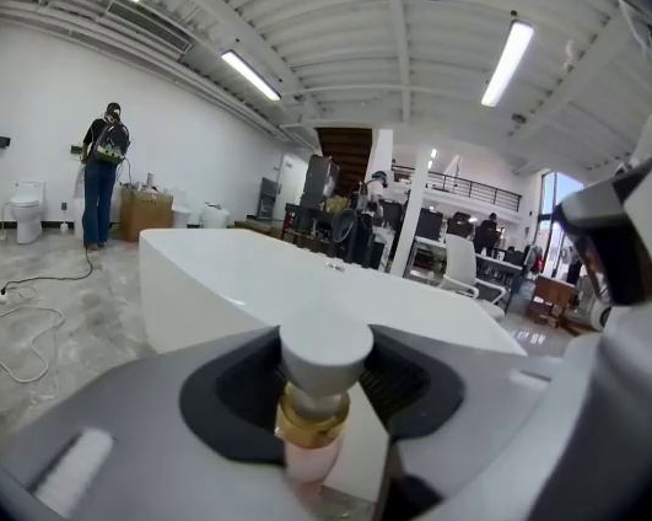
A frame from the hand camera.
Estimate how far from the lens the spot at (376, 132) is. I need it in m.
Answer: 2.94 meters
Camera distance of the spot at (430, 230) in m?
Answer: 2.81 meters
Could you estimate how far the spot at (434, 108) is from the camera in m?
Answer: 2.07 meters
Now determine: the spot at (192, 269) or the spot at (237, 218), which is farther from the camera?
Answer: The spot at (237, 218)
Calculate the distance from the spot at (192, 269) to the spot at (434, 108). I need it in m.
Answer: 3.50 meters
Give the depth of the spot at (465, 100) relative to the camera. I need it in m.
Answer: 1.62 meters
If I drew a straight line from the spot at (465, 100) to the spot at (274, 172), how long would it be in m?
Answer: 4.31 meters
